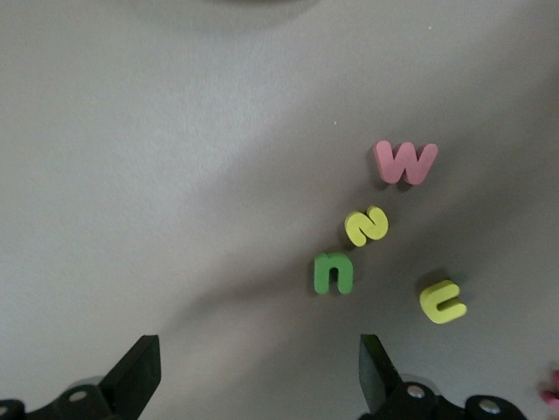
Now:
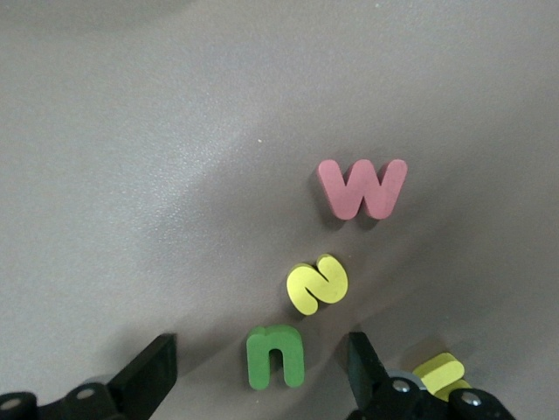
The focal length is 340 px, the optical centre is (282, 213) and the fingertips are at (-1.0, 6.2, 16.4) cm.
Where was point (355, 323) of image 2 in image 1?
[388, 255]
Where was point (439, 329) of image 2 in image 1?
[445, 263]
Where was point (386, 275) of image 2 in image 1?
[414, 223]
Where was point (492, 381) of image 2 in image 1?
[478, 303]
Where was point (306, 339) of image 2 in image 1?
[354, 262]
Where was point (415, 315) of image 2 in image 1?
[430, 252]
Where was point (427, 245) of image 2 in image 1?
[445, 205]
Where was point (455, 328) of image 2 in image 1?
[457, 263]
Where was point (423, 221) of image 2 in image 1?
[444, 189]
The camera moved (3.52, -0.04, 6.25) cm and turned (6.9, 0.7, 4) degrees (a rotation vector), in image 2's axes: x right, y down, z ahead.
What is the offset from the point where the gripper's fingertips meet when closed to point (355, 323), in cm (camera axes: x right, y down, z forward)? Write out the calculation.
In image 1: (388, 255)
Lens distortion: small
With the camera's turn undone = (388, 255) rotated by (-6.9, -0.7, -4) degrees = (390, 290)
Shift in x = 390 − 355 = 35 px
Pixels from centre = 390 − 282 = 108 px
Depth = (focal length × move right − pixels from centre × move ahead) ÷ shift = (340 × 3.52 − 108 × 6.25) ÷ 35 = (1196.8 − 675) ÷ 35 = 521.8 ÷ 35 = 14.9 cm
Right of the camera = (x − centre x) × depth ÷ focal length = (355 − 282) × 14.9 ÷ 340 = 3.2 cm
Down from the camera = (y − centre y) × depth ÷ focal length = (323 − 213) × 14.9 ÷ 340 = 4.8 cm
Offset = (right, down, depth) − fingertips = (3.2, 4.8, 14.9) − (-1.0, 6.2, 16.4) = (4.2, -1.4, -1.5) cm
Is that point where the fingertips would close? maybe
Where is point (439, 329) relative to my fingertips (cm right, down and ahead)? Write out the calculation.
In image 1: (445, 263)
Lens distortion: small
With the camera's turn undone = (445, 263) rotated by (-6.9, -0.7, -4) degrees = (448, 294)
Shift in y = 294 − 329 = -35 px
Pixels from centre = 294 − 213 = 81 px
Depth = (focal length × move down − pixels from centre × move ahead) ÷ shift = (340 × (-0.04) − 81 × 6.25) ÷ (-35) = (-13.6 − 506.25) ÷ (-35) = -519.85 ÷ (-35) = 14.9 cm
Right of the camera = (x − centre x) × depth ÷ focal length = (439 − 282) × 14.9 ÷ 340 = 6.9 cm
Down from the camera = (y − centre y) × depth ÷ focal length = (329 − 213) × 14.9 ÷ 340 = 5.1 cm
Offset = (right, down, depth) − fingertips = (6.9, 5.1, 14.9) − (-1.0, 6.2, 16.4) = (7.9, -1.1, -1.5) cm
Is that point where the fingertips would close? no
